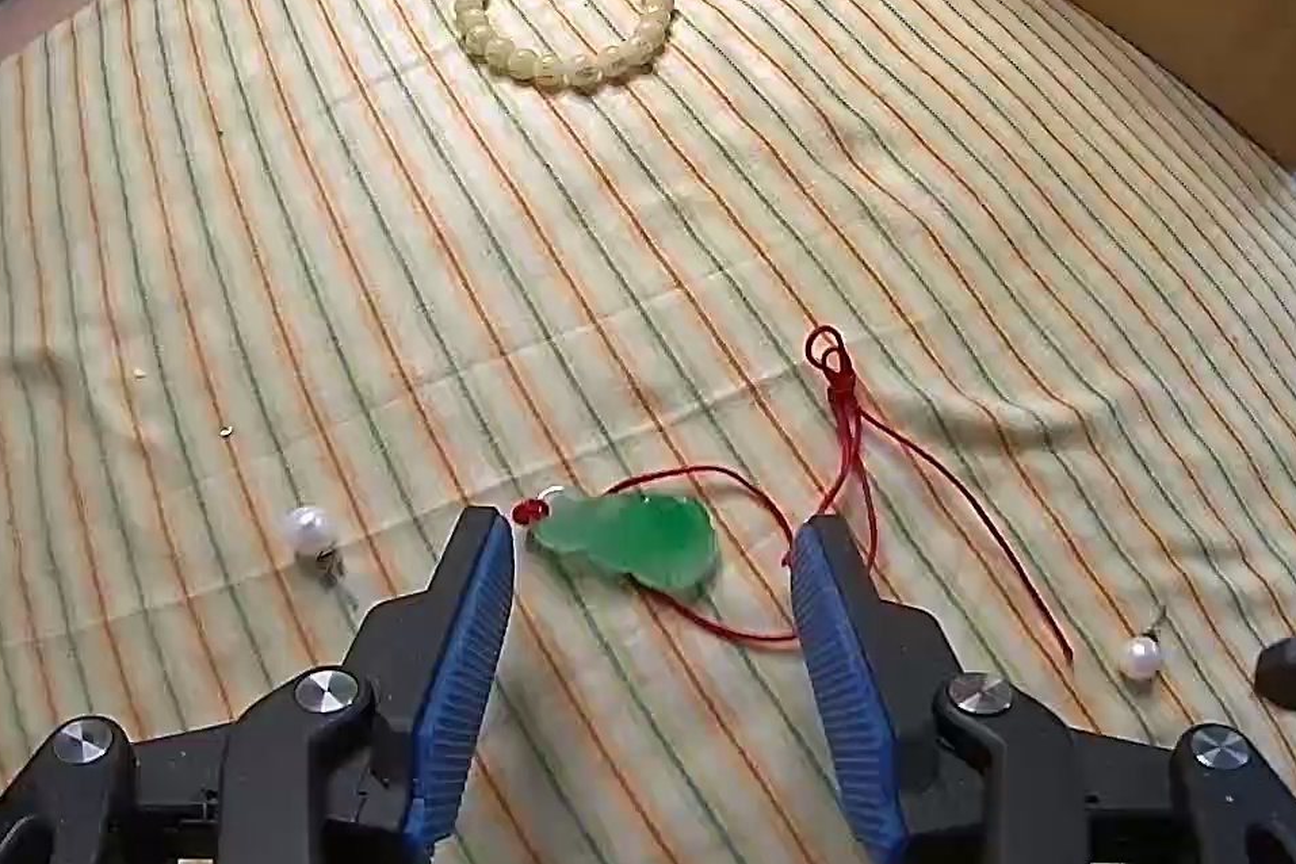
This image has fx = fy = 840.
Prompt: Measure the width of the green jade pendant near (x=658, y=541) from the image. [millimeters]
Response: roughly 15mm

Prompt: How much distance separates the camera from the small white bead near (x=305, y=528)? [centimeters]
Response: roughly 13.4cm

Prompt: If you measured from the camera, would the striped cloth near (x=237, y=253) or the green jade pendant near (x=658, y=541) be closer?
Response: the green jade pendant

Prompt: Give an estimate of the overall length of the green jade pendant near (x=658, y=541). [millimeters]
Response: roughly 30mm

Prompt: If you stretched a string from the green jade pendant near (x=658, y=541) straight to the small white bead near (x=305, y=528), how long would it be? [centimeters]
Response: roughly 6.2cm

